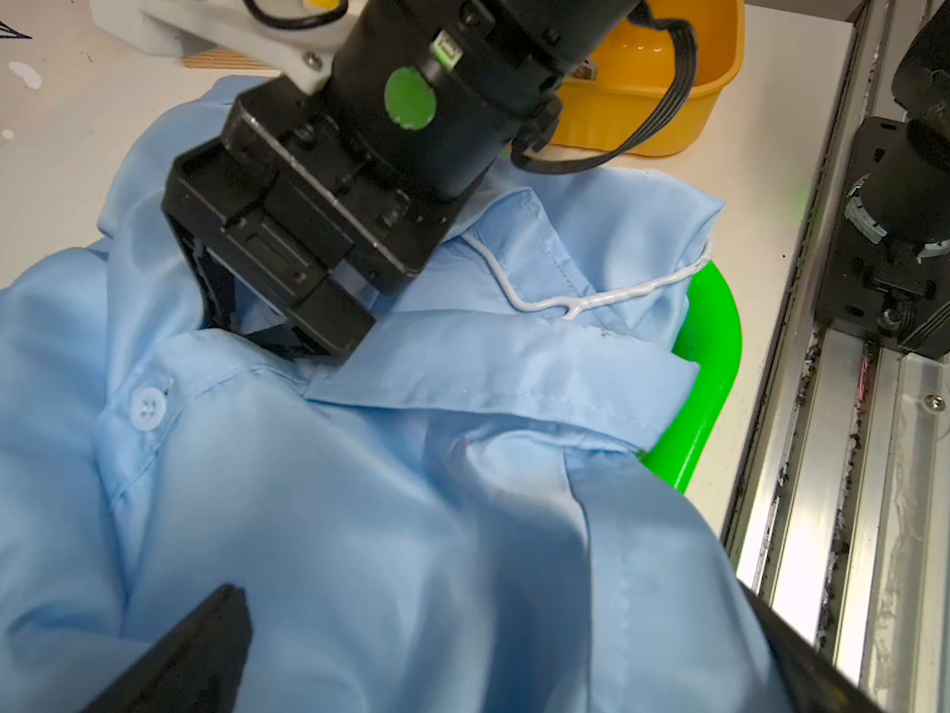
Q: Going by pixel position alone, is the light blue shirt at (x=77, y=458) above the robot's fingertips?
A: Yes
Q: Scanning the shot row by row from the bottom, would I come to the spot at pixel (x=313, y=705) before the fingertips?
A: Yes
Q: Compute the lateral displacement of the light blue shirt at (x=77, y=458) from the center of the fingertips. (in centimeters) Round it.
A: 13 cm to the left
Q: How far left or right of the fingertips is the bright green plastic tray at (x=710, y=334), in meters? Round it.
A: 0.11 m to the right
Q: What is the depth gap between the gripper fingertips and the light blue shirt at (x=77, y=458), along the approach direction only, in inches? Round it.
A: Roughly 2 in
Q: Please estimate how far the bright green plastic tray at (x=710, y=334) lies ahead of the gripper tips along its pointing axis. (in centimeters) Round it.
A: Roughly 12 cm
